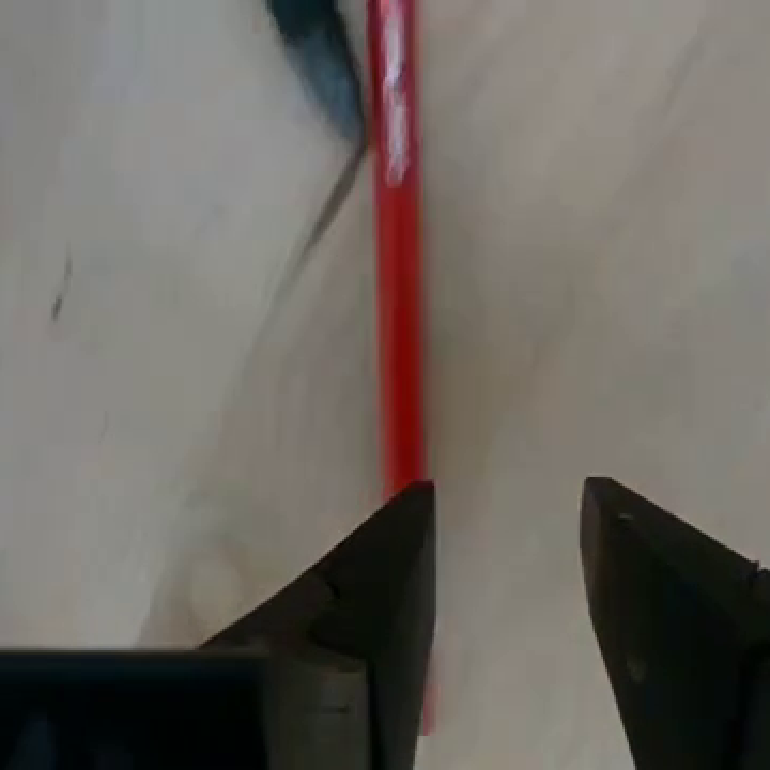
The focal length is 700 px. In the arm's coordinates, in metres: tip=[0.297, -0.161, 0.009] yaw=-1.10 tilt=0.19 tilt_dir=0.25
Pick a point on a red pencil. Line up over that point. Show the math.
Red pencil: at (394, 236)
Going straight down, the gripper lands at: (483, 486)
Gap right in the picture ≈ -0.015 m
Gap up in the picture ≈ 0.043 m
Picture right, in the arm's axes = (cos(yaw), sin(yaw)) = (cos(-1.10), sin(-1.10)) = (0.454, -0.891)
Picture up, in the arm's axes = (-sin(yaw), cos(yaw)) = (0.891, 0.454)
Move = gap right · picture right + gap up · picture up = -0.015 · (0.454, -0.891) + 0.043 · (0.891, 0.454) = (0.032, 0.033) m
New position = tip + move = (0.297, -0.161) + (0.032, 0.033) = (0.329, -0.128) m
Length of the move = √(0.032² + 0.033²) = 0.046 m
Lined up before moving (within 0.02 m)? 0.046 ≥ 0.02, so no
